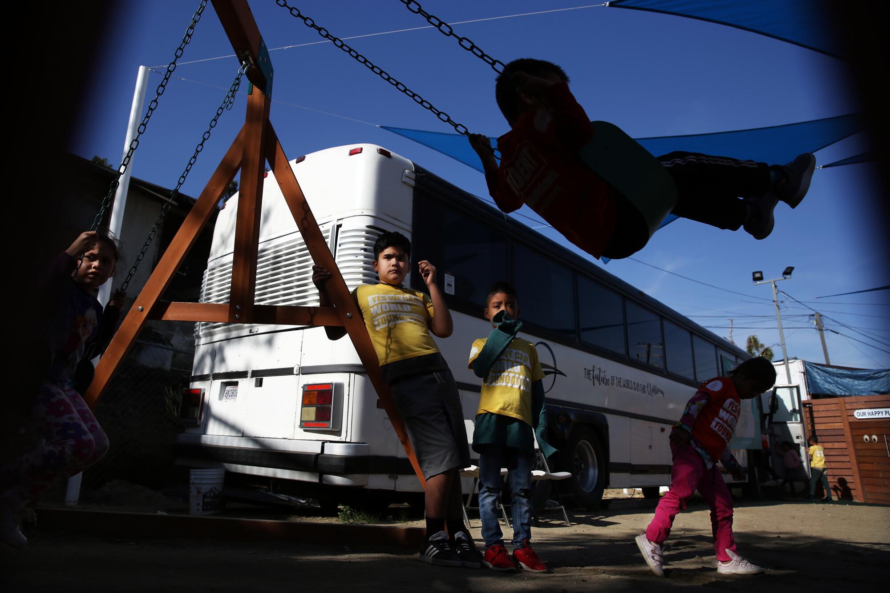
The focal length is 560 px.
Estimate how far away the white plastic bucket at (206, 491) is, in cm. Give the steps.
Endpoints: (206, 469), (206, 514)
True size ≈ 37.7 cm
Size in pixels = 514 - 469 = 45 px
Distance from the camera = focal length · true size / size in pixels = 560 · 37.7 / 45 = 469.2 cm
